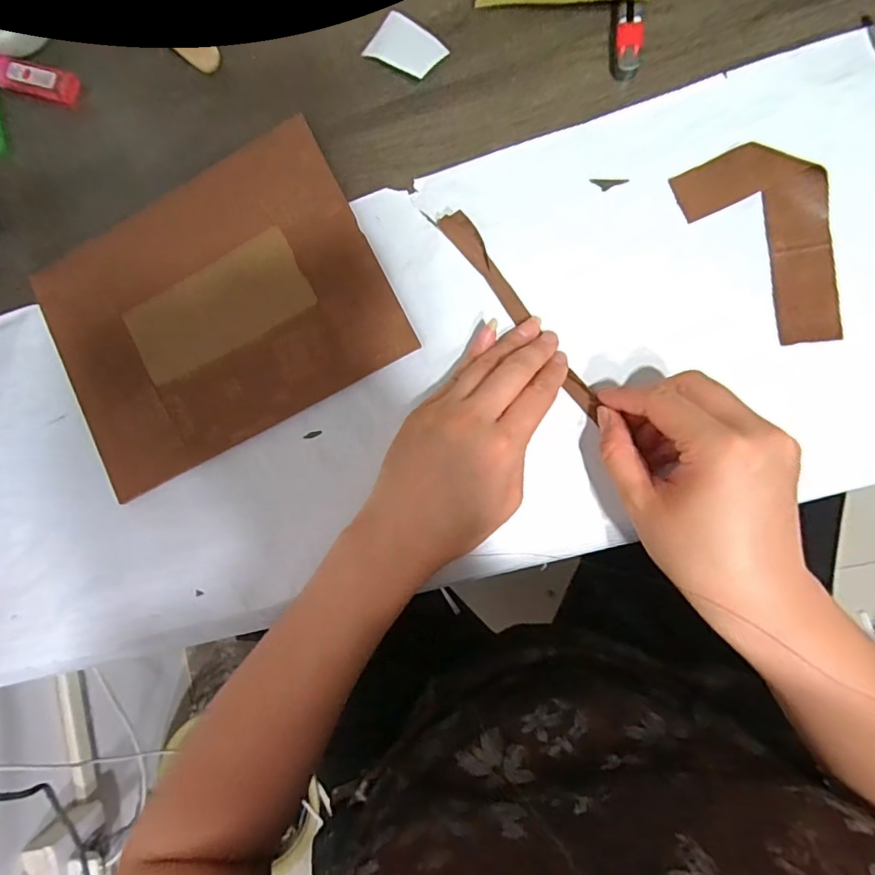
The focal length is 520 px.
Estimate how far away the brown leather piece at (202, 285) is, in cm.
36.0
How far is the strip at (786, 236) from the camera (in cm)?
30.1
